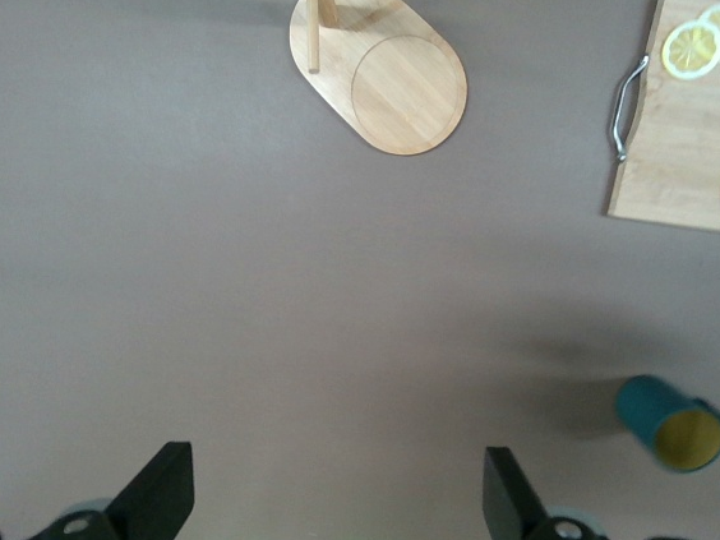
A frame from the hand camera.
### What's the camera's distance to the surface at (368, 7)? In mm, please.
543 mm

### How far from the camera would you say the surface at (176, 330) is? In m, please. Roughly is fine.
0.63 m

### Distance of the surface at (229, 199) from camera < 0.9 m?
yep

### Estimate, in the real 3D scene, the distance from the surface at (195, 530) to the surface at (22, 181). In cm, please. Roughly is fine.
51 cm

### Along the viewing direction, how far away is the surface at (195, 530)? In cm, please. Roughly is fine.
69 cm

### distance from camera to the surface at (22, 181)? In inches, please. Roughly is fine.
24 in

